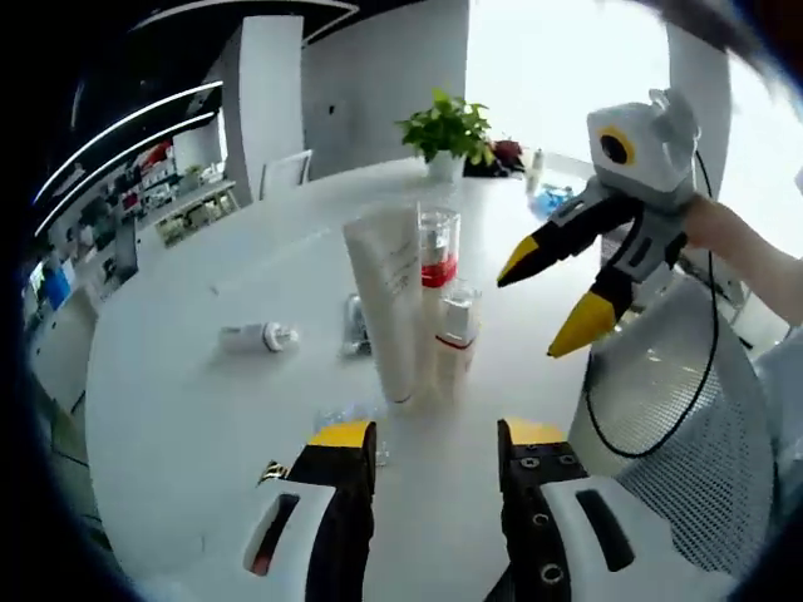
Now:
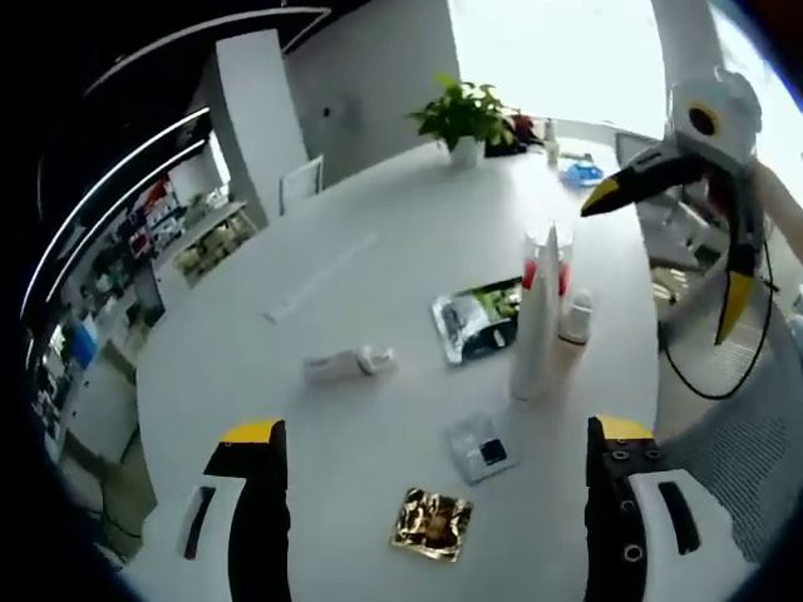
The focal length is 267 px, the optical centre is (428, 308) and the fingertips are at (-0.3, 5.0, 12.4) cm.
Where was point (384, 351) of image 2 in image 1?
[288, 330]
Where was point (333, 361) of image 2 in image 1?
[243, 331]
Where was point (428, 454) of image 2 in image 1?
[295, 432]
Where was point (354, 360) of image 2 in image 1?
[261, 334]
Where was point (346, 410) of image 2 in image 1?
[243, 380]
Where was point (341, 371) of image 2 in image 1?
[251, 343]
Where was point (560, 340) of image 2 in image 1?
[437, 341]
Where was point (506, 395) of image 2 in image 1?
[380, 392]
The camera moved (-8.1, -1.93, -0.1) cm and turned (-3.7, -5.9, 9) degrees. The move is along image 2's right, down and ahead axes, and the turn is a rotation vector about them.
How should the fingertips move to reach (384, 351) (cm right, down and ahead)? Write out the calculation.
Match in image 1: (288, 330)
Lens distortion: too large to triangulate
Depth by eye: about 30.8 cm
Right of the camera = (x - centre x) * depth / focal length = (384 - 428) * 30.8 / 267 = -5.1 cm
Down from the camera = (y - centre y) * depth / focal length = (351 - 308) * 30.8 / 267 = 5.0 cm
From the fingertips = (right, down, depth) - fingertips = (-5.1, 5.0, 30.8) - (-0.3, 5.0, 12.4) = (-4.8, 0.0, 18.4) cm
Between the fingers? no
